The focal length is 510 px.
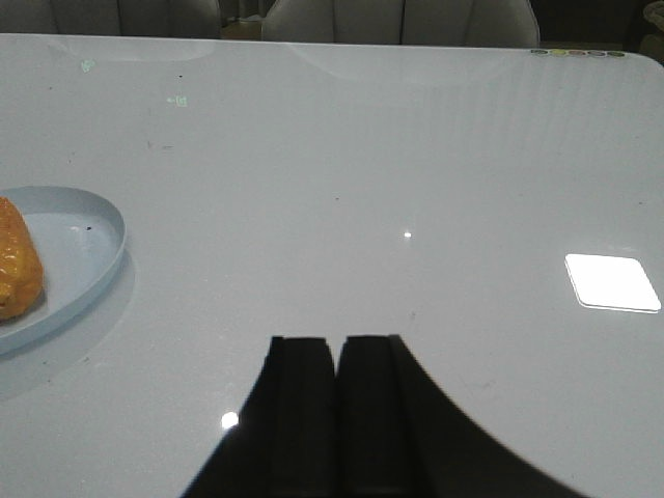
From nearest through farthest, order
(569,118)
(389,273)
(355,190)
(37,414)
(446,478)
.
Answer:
(446,478) → (37,414) → (389,273) → (355,190) → (569,118)

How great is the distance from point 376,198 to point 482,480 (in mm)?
384

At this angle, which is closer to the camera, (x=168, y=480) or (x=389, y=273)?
(x=168, y=480)

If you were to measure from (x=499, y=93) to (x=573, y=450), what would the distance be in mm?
494

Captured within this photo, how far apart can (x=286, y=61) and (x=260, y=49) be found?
72 millimetres

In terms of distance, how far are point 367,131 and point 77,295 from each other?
0.34m

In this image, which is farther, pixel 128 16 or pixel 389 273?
pixel 128 16

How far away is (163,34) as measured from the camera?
1.10 m

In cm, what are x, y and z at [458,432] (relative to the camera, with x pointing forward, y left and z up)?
(8.0, -2.0, -3.0)

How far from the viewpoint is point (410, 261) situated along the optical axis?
377 mm

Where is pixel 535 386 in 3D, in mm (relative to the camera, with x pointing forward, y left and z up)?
(289, -116, -84)

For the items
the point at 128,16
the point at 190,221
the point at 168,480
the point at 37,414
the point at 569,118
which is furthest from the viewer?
the point at 128,16

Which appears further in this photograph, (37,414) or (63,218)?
(63,218)

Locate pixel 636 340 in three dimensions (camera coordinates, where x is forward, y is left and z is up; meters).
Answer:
(0.317, -0.189, -0.064)

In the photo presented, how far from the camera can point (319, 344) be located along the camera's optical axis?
107 mm

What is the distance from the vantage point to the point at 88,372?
296mm

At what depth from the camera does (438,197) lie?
1.474 ft

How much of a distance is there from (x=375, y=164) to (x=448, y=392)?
265mm

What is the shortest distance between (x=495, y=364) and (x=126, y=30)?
1.12 metres

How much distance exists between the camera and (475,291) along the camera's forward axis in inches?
13.86

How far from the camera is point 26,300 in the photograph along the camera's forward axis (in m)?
0.32

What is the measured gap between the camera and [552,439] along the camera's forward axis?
0.26m

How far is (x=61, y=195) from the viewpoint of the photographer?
428 mm
